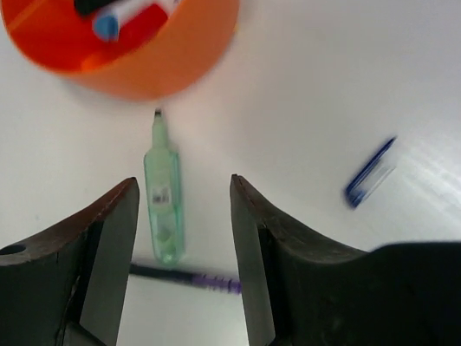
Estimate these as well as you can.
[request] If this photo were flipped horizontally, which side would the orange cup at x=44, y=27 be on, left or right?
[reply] right
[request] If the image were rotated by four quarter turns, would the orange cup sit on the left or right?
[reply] left
